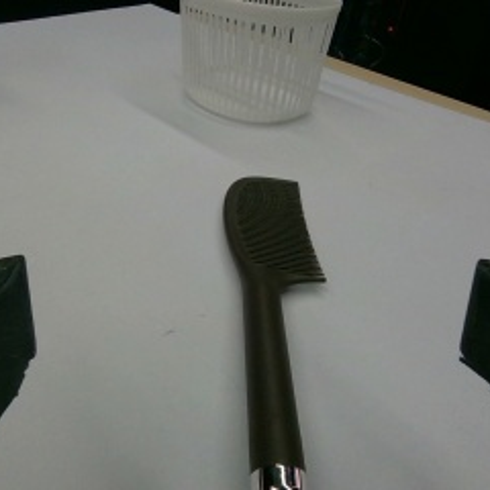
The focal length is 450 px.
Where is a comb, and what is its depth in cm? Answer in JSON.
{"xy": [262, 213], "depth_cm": 27.6}
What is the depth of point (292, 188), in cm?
30.5
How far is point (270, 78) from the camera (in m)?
0.355
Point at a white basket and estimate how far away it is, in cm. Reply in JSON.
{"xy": [256, 41], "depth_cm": 33.5}
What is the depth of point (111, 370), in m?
0.193
